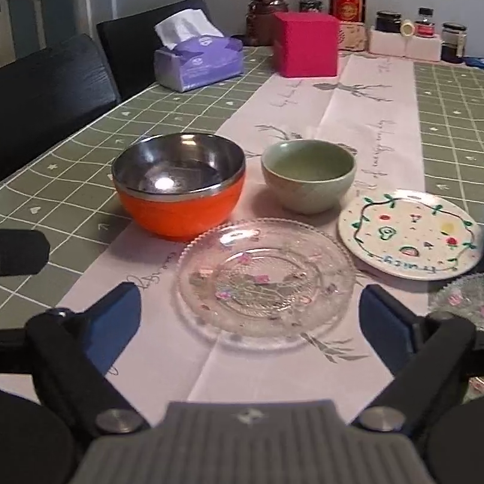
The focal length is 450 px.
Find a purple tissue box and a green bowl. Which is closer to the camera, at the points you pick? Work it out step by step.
Purple tissue box: at (197, 63), depth: about 82.3 cm
Green bowl: at (310, 184), depth: about 42.8 cm
Comparison: 42.8 < 82.3
Closer to the camera: green bowl
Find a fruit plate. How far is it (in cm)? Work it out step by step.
Pixel: (260, 277)
Edge pixels: (178, 278), (354, 278)
Size in the image = 354 - 178 = 176 px
Actual size: about 15.4 cm
Distance from the camera = focal length * actual size / size in the image = 450 * 15.4 / 176 = 39.4 cm
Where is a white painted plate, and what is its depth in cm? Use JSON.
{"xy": [407, 233], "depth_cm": 43.0}
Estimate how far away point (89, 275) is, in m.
0.389
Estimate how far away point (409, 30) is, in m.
1.064
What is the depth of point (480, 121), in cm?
71.4
